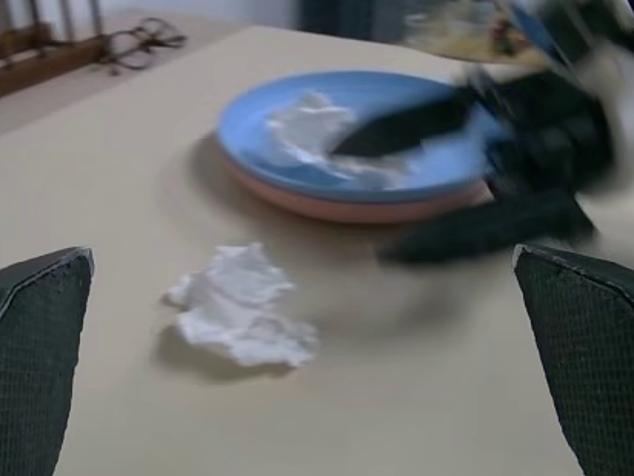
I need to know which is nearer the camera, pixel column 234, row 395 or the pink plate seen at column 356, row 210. Pixel column 234, row 395
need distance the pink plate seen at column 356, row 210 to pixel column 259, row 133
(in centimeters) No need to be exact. 12 centimeters
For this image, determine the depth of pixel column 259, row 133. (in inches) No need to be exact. 17 inches
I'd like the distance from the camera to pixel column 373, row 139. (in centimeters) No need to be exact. 31 centimeters
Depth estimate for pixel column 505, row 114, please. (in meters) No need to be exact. 0.28 meters
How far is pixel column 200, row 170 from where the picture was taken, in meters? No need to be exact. 0.41 meters
